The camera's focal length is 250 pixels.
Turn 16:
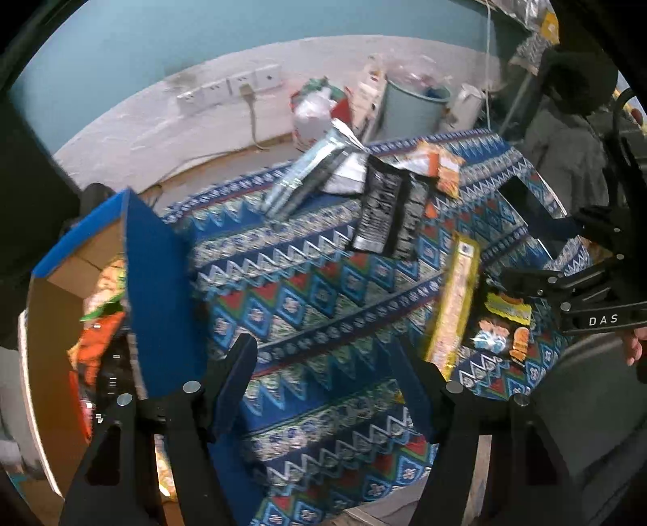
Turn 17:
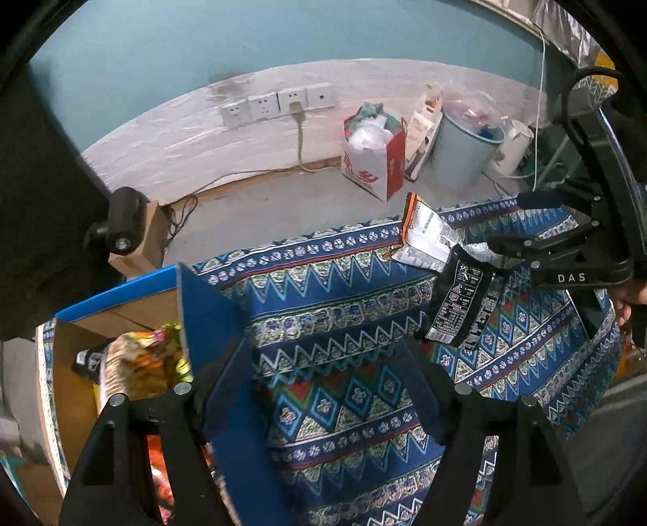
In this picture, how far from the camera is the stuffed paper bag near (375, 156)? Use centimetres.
59.2
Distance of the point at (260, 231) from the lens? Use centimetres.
75.9
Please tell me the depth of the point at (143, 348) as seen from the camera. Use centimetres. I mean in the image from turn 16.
12.1
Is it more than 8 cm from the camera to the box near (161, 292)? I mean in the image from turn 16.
Yes.
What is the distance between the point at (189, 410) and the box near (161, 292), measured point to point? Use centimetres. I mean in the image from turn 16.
15.0
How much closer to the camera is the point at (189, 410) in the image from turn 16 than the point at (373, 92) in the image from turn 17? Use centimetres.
55.5
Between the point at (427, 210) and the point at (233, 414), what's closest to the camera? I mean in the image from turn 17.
point at (233, 414)
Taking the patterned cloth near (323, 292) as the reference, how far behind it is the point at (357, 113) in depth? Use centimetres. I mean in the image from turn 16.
48.1
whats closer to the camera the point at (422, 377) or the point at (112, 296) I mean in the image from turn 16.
point at (422, 377)
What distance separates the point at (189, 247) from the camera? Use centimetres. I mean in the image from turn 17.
74.8
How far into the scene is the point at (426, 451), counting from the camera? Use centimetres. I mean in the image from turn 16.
17.3
